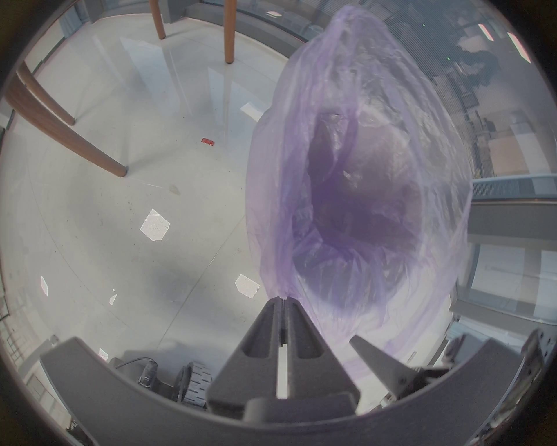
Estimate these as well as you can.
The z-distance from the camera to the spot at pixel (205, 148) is 301 millimeters.
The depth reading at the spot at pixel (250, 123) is 324 millimeters.
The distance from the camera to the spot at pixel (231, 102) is 309 millimeters.
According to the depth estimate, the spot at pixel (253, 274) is 342 millimeters from the camera.
